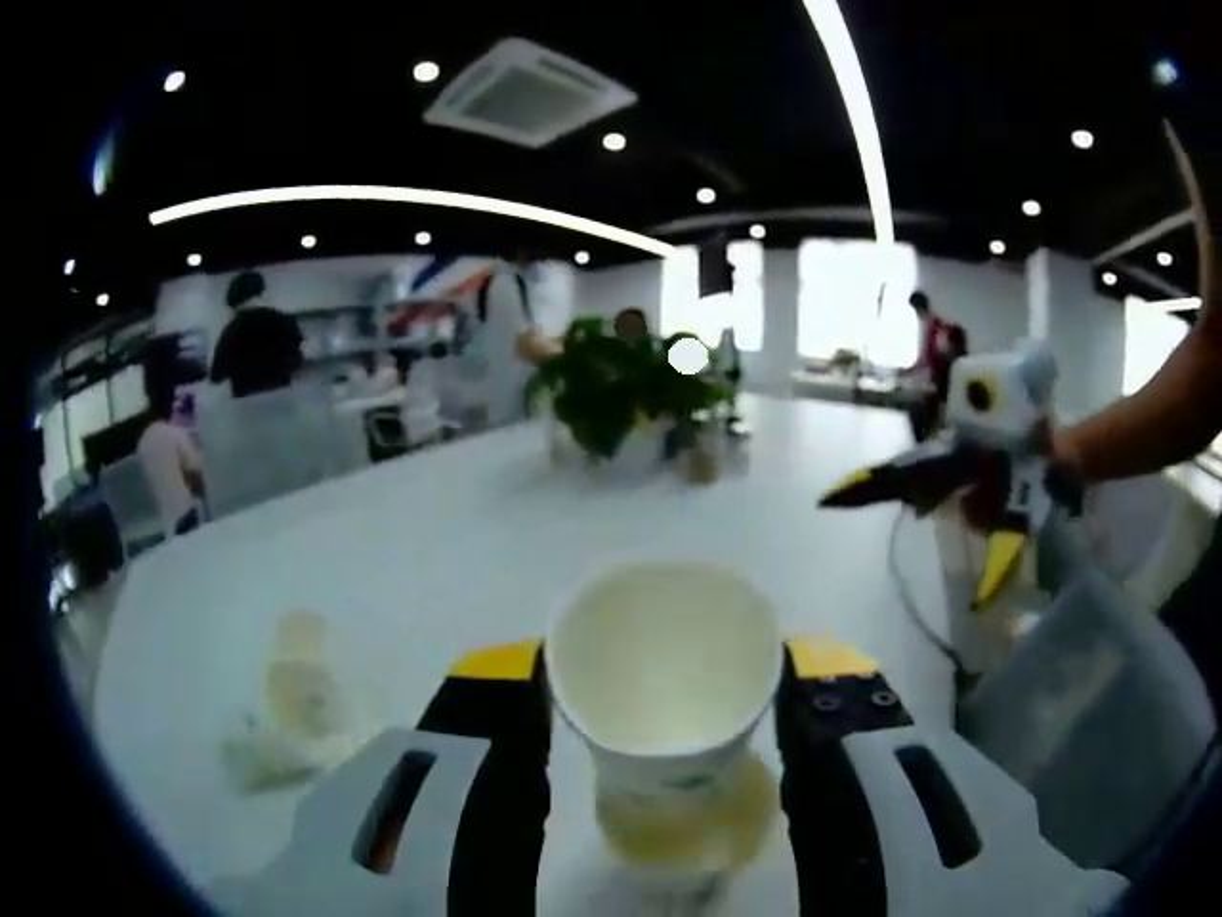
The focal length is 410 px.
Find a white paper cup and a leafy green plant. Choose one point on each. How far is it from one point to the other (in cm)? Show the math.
White paper cup: at (663, 654), depth ≈ 9.8 cm
Leafy green plant: at (604, 383), depth ≈ 64.8 cm
Difference in the image plane ≈ 20.4 cm
Depth difference = 64.8 − 9.8 = 55.0 cm
Total distance = √(difference in the image plane² + depth difference²) = √(20.4² + 55.0²) = 58.7 cm
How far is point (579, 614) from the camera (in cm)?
10.8
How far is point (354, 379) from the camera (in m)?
3.773
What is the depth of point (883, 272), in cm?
409.7
